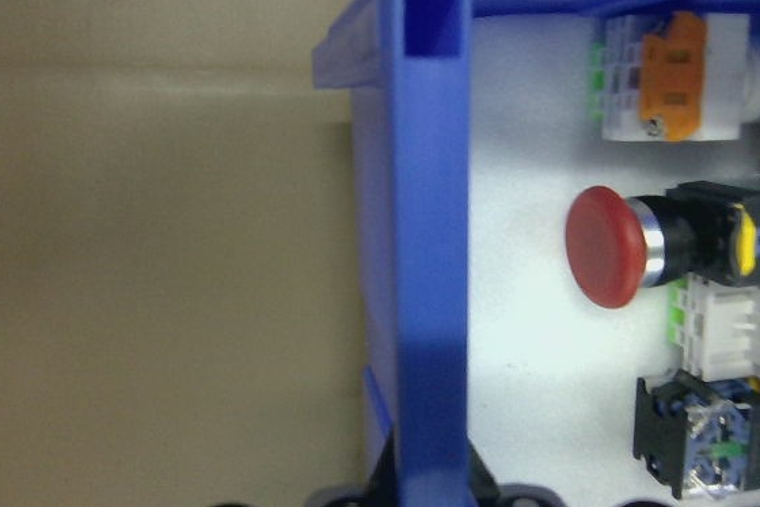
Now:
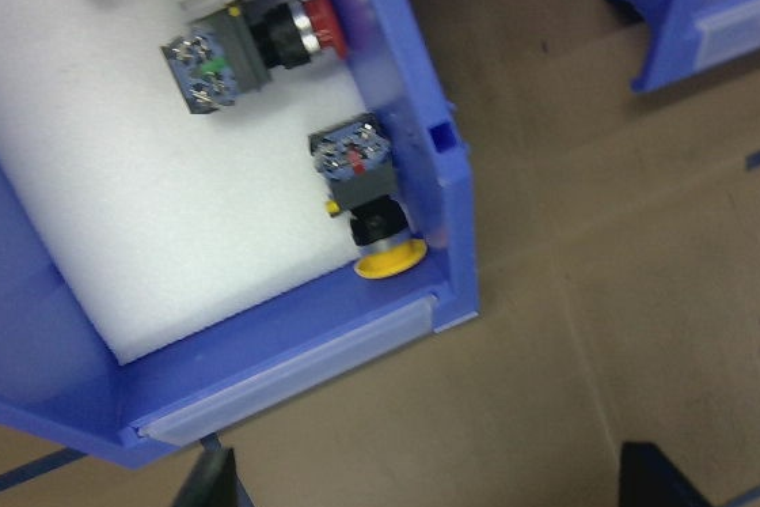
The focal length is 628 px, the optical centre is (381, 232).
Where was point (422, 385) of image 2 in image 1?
out of view
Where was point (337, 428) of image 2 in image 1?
out of view
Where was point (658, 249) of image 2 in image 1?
out of view
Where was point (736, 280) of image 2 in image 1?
out of view
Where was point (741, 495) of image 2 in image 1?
out of view
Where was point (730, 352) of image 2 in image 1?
out of view
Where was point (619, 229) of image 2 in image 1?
out of view
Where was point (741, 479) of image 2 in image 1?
out of view
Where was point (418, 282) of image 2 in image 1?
out of view
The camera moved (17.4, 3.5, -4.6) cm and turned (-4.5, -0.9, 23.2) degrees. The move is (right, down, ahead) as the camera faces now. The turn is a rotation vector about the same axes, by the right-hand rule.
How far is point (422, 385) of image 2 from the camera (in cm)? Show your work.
In image 1: out of view, so can't triangulate
Depth by eye ≈ 38.8 cm
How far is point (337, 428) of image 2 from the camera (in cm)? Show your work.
In image 1: out of view, so can't triangulate
Depth by eye ≈ 38.6 cm
